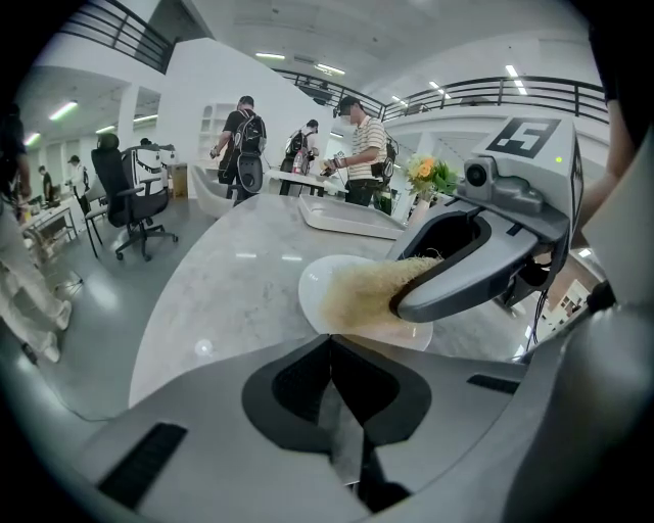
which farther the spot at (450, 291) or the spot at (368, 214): the spot at (368, 214)
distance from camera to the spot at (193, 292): 12.1 centimetres
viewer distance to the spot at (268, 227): 27.5 centimetres
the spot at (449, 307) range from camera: 7.4 centimetres
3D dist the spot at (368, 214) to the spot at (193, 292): 54.9 centimetres
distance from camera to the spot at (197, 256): 16.1 centimetres
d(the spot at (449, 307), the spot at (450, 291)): 1.2 centimetres
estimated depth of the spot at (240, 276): 15.7 centimetres
